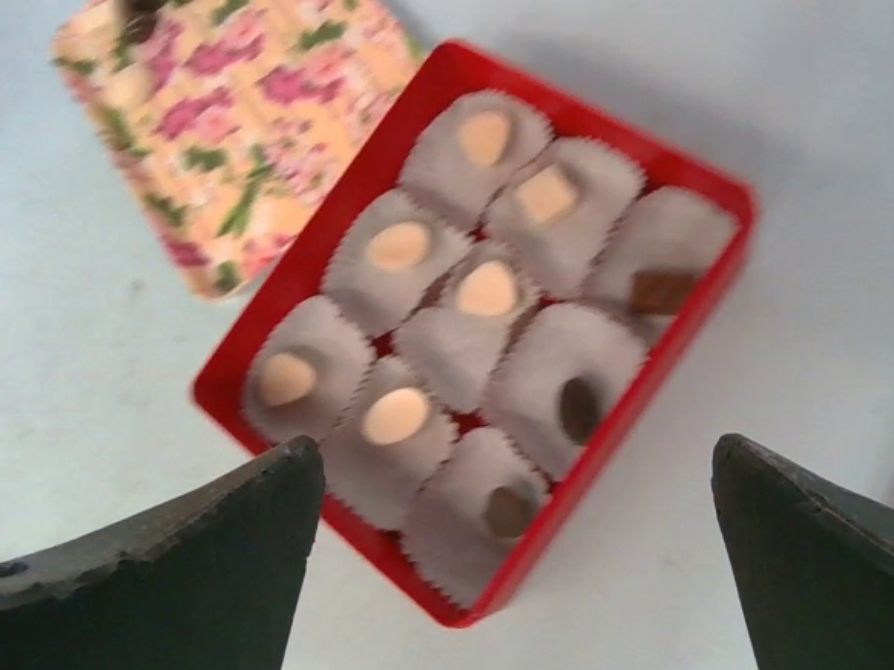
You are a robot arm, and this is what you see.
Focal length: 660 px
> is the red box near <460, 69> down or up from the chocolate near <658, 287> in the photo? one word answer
up
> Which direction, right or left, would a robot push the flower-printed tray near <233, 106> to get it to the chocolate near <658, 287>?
right
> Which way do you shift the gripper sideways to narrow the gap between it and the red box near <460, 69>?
left
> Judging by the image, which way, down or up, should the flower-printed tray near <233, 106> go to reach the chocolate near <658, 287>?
down
